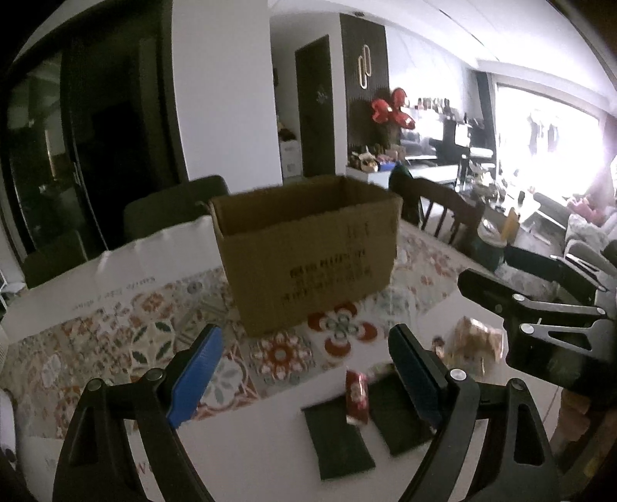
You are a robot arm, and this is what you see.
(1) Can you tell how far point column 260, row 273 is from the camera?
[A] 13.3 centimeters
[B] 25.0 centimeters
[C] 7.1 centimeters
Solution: [B]
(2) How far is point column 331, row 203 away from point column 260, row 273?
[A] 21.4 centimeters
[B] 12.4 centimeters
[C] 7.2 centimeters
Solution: [A]
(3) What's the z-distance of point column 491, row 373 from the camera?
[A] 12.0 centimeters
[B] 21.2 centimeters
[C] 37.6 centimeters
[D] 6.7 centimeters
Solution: [B]
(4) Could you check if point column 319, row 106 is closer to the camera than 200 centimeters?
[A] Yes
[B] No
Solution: [B]
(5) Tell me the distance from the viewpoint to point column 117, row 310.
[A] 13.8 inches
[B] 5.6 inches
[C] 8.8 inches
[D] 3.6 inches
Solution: [A]
